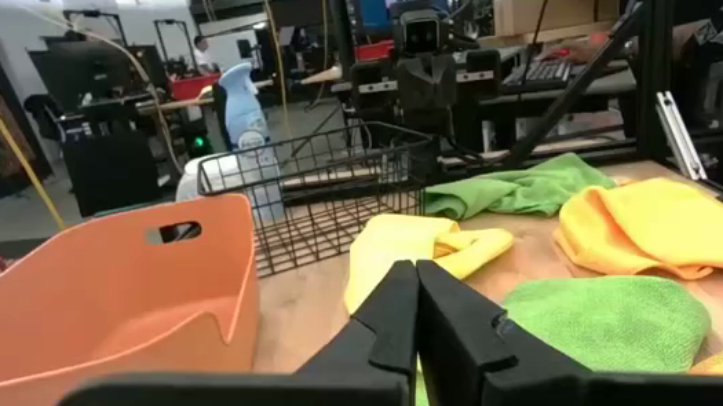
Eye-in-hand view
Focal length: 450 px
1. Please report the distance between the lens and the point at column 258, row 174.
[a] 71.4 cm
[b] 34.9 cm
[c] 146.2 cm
a
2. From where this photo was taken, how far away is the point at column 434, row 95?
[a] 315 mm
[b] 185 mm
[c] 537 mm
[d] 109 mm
c
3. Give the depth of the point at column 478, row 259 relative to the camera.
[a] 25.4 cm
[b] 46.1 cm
b
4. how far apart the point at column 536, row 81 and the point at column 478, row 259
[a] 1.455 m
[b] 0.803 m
b
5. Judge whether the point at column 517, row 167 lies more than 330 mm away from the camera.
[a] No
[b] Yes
b
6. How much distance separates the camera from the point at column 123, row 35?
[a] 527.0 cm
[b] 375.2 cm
a
